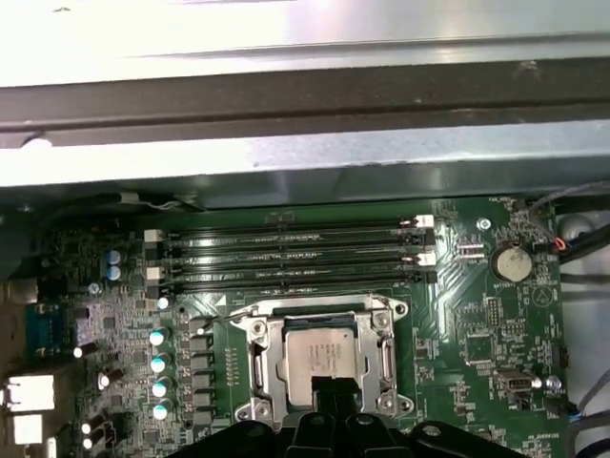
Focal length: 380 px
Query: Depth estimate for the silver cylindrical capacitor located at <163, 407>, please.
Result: 0.207 m from the camera.
